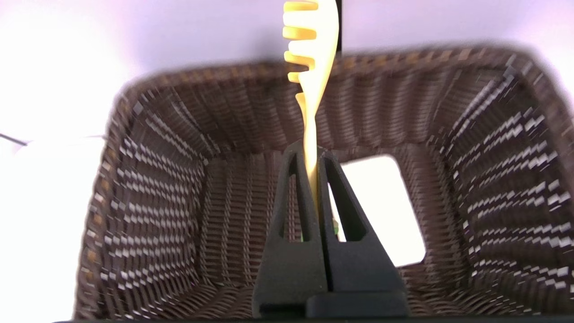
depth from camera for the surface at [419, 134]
26.2 cm
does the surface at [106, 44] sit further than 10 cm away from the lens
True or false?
true
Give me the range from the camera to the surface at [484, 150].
21.5 cm
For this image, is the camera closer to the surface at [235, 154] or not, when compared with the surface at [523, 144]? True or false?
false
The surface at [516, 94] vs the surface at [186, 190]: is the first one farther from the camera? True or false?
false
